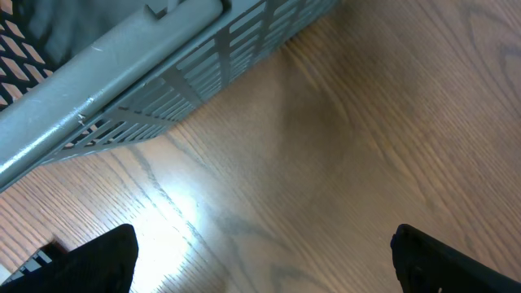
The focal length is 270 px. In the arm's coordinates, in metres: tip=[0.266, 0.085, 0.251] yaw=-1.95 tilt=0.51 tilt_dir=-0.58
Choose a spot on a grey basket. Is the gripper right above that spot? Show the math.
Grey basket: at (91, 107)
Going straight down, the gripper lands at: (239, 179)
Gap right in the image ~ -0.052 m
Gap up in the image ~ 0.045 m
Image right, in the arm's axes = (cos(yaw), sin(yaw)) = (cos(-1.95), sin(-1.95)) = (-0.370, -0.929)
Image up, in the arm's axes = (-sin(yaw), cos(yaw)) = (0.929, -0.370)
Move = gap right * image right + gap up * image up = -0.052 * (-0.370, -0.929) + 0.045 * (0.929, -0.370) = (0.061, 0.032) m
Target = tip + move = (0.266, 0.085) + (0.061, 0.032) = (0.327, 0.117) m
Distance to move = sqrt(0.061**2 + 0.032**2) = 0.069 m
Lined up (within 0.02 m)? 0.069 >= 0.02, so no
